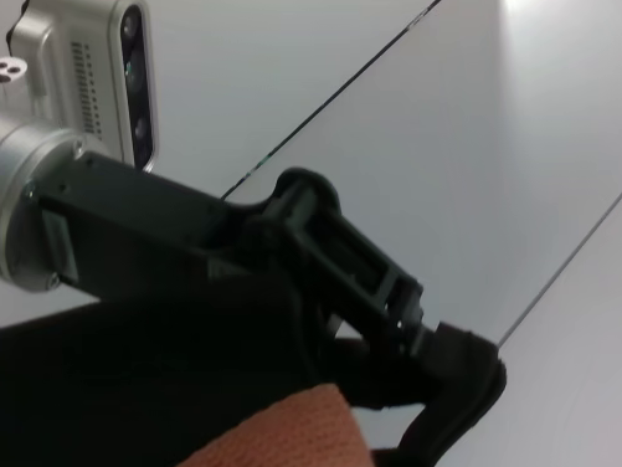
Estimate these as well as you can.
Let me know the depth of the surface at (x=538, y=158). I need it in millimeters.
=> It's 715 millimeters away.
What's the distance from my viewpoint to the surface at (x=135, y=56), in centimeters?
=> I'd estimate 25.0 centimeters.
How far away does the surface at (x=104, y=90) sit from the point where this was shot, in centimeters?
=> The camera is 25.0 centimeters from the surface at (x=104, y=90).
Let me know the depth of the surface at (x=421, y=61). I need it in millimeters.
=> Its depth is about 898 millimeters.
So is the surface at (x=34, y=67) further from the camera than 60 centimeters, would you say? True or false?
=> false
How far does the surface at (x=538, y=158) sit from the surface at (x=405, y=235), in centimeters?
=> Approximately 14.4 centimeters.
